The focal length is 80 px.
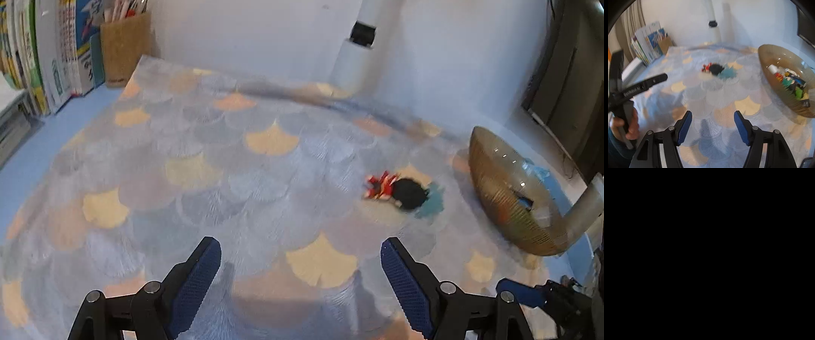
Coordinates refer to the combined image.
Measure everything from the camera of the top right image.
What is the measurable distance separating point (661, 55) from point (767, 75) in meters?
0.64

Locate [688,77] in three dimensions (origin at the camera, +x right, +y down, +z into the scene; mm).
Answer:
(-72, -43, 237)

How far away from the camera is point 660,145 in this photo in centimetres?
11.7

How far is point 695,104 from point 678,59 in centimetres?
27.4

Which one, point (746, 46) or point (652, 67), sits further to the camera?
point (652, 67)

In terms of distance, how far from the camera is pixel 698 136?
128mm

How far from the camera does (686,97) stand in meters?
0.19

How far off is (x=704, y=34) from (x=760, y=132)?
46.5 centimetres

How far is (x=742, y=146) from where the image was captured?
104mm

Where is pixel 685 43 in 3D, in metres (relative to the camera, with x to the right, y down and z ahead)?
(-0.177, -0.317, 0.442)

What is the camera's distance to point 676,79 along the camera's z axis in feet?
0.80

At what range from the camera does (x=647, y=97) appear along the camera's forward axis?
21.2cm

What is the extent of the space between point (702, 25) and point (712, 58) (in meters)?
0.25

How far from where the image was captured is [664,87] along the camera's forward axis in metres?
0.23

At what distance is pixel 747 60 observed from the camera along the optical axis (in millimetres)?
247

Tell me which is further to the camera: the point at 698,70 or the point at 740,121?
the point at 698,70

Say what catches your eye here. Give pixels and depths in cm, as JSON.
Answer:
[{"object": "bowl", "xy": [768, 53], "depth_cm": 18.7}, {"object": "tabletop", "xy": [698, 98], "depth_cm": 18.3}]

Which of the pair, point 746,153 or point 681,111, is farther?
point 681,111
